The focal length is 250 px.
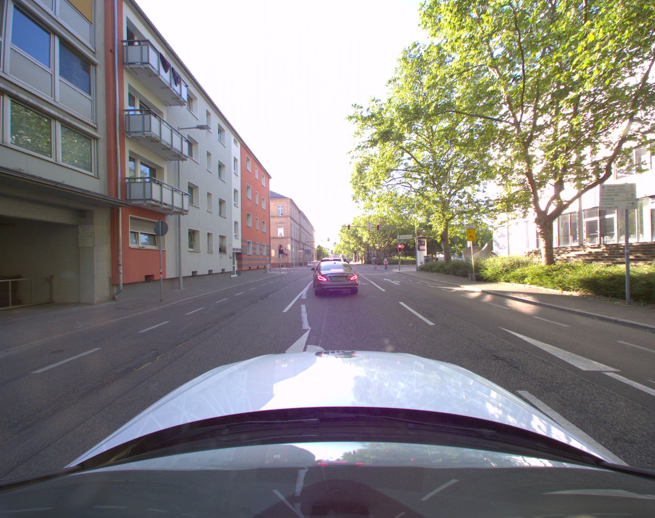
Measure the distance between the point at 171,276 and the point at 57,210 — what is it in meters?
5.21

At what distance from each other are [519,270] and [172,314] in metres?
14.7

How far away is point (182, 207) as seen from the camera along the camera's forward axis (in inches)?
469

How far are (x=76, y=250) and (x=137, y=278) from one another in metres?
2.15

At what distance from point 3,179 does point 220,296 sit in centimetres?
705

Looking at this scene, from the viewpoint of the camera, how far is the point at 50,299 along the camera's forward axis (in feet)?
29.3

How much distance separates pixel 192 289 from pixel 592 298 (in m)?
16.9

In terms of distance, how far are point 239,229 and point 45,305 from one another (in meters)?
14.1

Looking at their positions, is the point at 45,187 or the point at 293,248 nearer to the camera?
the point at 45,187

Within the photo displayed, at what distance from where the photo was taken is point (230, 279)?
65.2ft

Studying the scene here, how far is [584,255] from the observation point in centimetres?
1607

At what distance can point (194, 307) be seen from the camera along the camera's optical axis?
861 centimetres

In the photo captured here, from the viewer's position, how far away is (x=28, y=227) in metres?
9.10

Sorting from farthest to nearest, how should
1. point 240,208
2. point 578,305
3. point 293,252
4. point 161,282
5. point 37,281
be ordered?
point 293,252, point 240,208, point 161,282, point 37,281, point 578,305

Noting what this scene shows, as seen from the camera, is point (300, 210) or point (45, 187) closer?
point (45, 187)

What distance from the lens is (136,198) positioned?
1001 centimetres

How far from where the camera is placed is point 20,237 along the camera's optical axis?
358 inches

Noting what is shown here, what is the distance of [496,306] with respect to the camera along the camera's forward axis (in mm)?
7689

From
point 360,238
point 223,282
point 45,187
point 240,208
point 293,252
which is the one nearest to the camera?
point 45,187

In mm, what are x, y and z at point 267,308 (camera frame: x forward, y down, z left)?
(7935, 1616, 2097)

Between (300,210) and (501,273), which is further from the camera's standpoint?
(300,210)

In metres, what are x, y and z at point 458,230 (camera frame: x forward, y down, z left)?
(26.22, -2.90, -13.56)

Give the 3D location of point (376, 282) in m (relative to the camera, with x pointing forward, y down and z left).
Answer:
(15.59, 1.57, -2.82)
